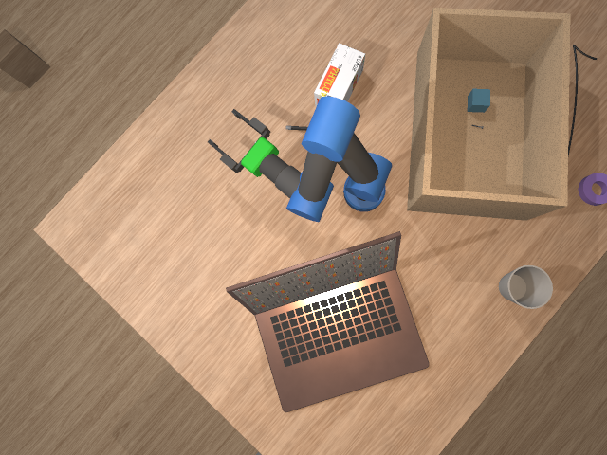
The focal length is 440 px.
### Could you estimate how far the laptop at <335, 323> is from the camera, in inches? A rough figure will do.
roughly 37 in

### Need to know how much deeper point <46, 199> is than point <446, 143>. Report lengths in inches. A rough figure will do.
roughly 41 in

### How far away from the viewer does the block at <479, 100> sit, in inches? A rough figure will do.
roughly 38 in

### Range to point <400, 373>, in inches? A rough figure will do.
roughly 36 in

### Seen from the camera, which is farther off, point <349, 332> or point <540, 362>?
point <540, 362>

